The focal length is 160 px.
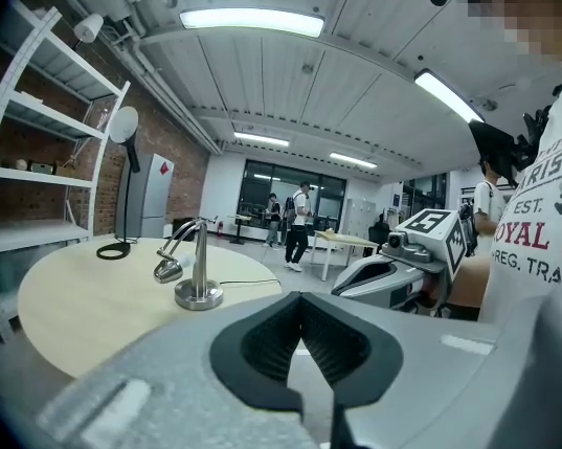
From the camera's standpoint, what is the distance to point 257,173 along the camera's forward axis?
4.526m

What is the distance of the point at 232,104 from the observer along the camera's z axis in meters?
2.356

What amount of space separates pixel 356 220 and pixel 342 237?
76.09 inches

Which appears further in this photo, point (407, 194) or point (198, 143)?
point (407, 194)

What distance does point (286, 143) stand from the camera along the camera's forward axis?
9.914ft

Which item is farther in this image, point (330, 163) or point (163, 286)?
point (330, 163)

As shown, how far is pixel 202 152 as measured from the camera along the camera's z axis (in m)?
3.767

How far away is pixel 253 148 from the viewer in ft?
14.284

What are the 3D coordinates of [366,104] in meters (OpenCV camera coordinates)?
(1.192, -1.719, 1.697)

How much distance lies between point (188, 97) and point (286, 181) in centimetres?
323.2

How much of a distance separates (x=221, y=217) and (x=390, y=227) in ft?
17.532

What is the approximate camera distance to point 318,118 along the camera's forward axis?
2408 millimetres

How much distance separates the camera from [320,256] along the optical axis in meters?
3.832

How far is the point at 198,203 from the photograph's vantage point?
164.67 inches

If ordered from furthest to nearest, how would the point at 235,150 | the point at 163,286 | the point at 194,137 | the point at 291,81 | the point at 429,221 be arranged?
the point at 235,150 → the point at 194,137 → the point at 291,81 → the point at 163,286 → the point at 429,221

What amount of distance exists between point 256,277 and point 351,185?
4.808 meters

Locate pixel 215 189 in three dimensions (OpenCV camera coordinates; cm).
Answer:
(-190.2, -97.8, 433.2)

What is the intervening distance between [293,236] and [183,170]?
2801 mm

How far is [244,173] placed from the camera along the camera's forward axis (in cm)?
448.0

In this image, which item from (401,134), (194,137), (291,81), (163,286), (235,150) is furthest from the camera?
(235,150)

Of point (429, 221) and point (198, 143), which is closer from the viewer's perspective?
point (429, 221)

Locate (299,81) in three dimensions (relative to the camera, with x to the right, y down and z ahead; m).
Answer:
(0.211, -1.897, 1.620)

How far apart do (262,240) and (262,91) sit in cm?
355.4
